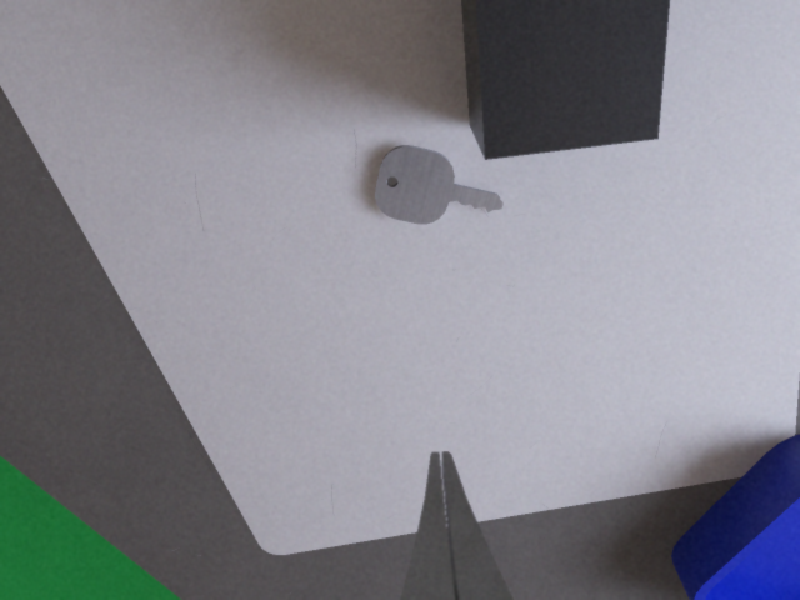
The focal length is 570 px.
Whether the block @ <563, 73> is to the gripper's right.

yes

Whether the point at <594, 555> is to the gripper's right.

yes

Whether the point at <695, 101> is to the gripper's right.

yes

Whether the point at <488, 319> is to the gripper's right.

yes

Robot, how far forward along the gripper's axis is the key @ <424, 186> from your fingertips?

~10.1 cm

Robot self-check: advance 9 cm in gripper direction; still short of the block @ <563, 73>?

no

